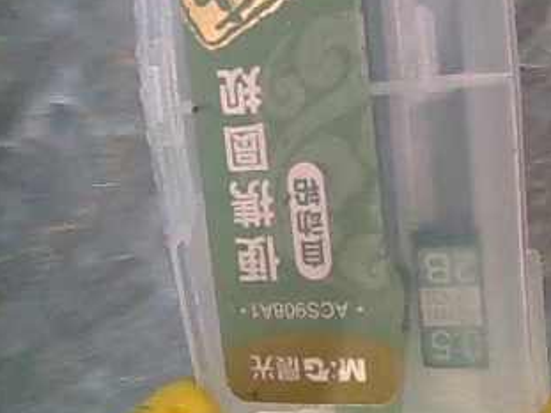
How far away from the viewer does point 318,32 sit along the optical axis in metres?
0.074

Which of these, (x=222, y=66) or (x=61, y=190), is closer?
(x=222, y=66)

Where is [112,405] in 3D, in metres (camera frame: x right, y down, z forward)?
(-0.040, 0.050, 0.185)

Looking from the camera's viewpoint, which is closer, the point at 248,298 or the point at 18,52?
the point at 248,298

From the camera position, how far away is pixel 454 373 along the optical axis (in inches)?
3.02

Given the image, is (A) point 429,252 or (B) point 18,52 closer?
(A) point 429,252

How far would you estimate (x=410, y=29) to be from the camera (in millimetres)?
72

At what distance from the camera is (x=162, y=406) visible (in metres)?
0.089

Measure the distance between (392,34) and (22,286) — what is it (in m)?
0.150

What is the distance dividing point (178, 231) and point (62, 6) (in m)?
0.064

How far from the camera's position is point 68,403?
0.192 meters

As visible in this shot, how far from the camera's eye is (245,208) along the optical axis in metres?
0.081

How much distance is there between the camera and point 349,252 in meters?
0.077

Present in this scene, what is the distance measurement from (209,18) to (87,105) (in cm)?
10.7

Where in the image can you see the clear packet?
(339, 197)

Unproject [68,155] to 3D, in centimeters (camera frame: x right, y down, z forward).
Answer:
(-5.1, -1.3, 18.4)

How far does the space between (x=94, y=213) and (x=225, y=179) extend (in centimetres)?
10.7

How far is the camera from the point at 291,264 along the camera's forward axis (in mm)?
80
